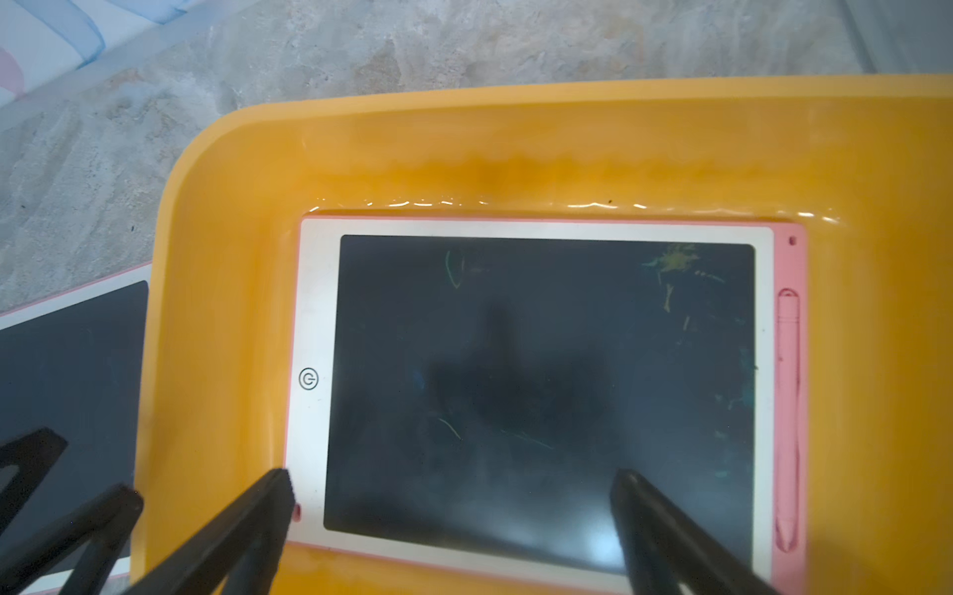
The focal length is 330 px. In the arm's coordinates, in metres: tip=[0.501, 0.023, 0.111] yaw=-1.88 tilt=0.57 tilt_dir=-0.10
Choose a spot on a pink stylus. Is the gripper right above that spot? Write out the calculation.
Pink stylus: pixel (789, 300)
Going straight down, the gripper lands at: (481, 415)
Gap right in the picture ≈ 0.153 m
Gap up in the picture ≈ 0.057 m
Picture right, in the arm's axes = (cos(yaw), sin(yaw)) = (cos(-1.88), sin(-1.88)) = (-0.304, -0.953)
Picture up, in the arm's axes = (-sin(yaw), cos(yaw)) = (0.953, -0.304)
Move = gap right × picture right + gap up × picture up = 0.153 × (-0.304, -0.953) + 0.057 × (0.953, -0.304) = (0.008, -0.163) m
Goal = tip + move = (0.501, 0.023) + (0.008, -0.163) = (0.509, -0.140) m
Distance to move = √(0.008² + (-0.163)²) = 0.163 m
Lined up (within 0.02 m)? 0.163 ≥ 0.02, so no
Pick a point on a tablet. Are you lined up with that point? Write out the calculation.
Tablet: pixel (650, 354)
Going straight down, the gripper lands at: (481, 415)
Gap right in the picture ≈ 0.086 m
Gap up in the picture ≈ 0.032 m
Picture right, in the arm's axes = (cos(yaw), sin(yaw)) = (cos(-1.88), sin(-1.88)) = (-0.304, -0.953)
Picture up, in the arm's axes = (-sin(yaw), cos(yaw)) = (0.953, -0.304)
Move = gap right × picture right + gap up × picture up = 0.086 × (-0.304, -0.953) + 0.032 × (0.953, -0.304) = (0.004, -0.092) m
Goal = tip + move = (0.501, 0.023) + (0.004, -0.092) = (0.505, -0.069) m
Distance to move = √(0.004² + (-0.092)²) = 0.092 m
Lined up (within 0.02 m)? 0.092 ≥ 0.02, so no
